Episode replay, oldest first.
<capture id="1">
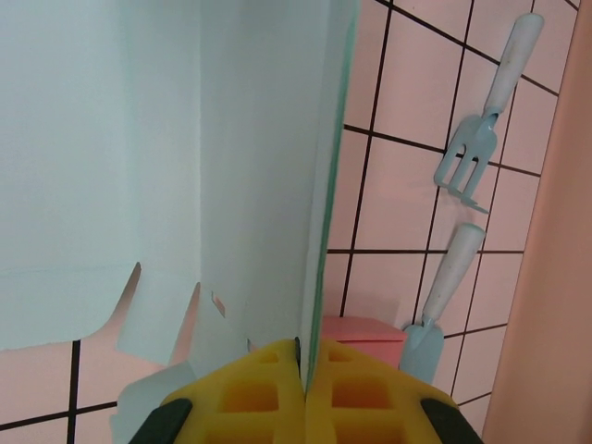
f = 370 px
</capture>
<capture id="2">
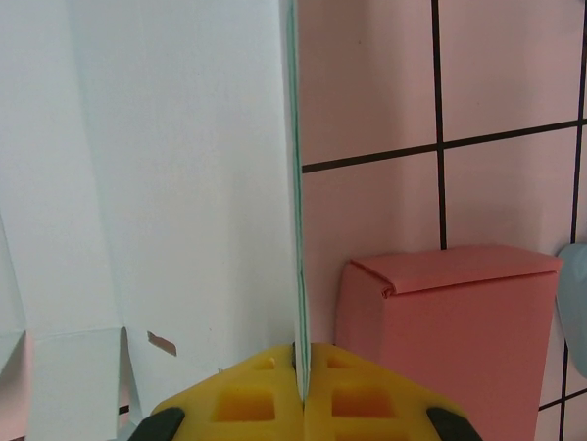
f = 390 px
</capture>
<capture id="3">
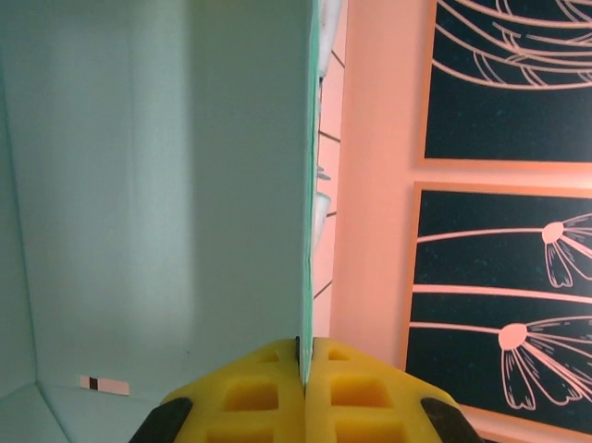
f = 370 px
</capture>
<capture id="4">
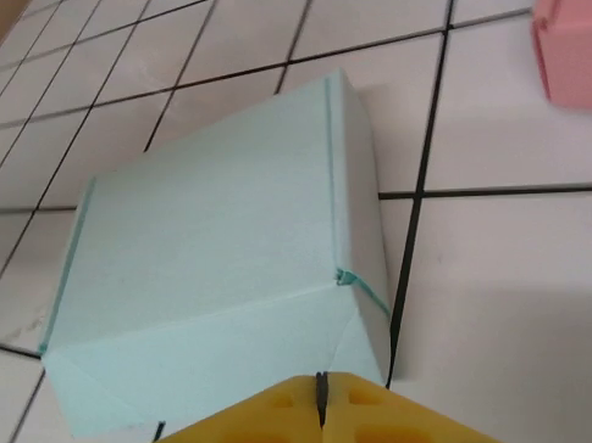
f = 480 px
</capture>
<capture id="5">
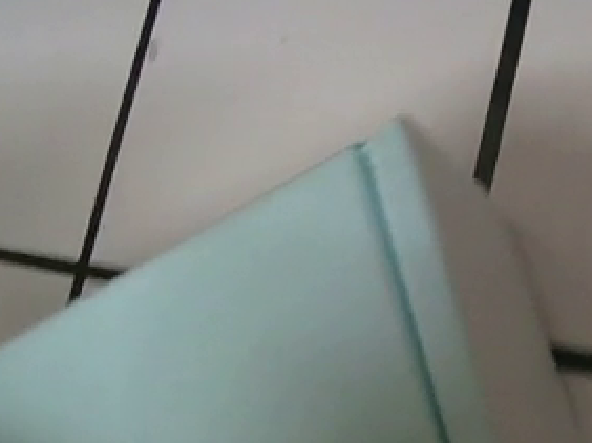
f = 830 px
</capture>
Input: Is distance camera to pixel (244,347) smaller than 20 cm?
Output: Yes.
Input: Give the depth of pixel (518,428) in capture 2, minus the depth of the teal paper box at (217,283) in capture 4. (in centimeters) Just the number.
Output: 2.7
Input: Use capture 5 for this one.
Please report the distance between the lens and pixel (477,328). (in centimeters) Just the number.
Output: 9.9
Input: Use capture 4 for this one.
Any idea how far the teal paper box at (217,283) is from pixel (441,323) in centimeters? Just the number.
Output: 8.4
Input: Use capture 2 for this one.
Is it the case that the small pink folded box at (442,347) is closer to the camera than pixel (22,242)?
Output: No.
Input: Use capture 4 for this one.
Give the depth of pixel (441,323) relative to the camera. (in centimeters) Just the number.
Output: 17.4
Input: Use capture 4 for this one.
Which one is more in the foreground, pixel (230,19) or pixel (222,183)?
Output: pixel (222,183)
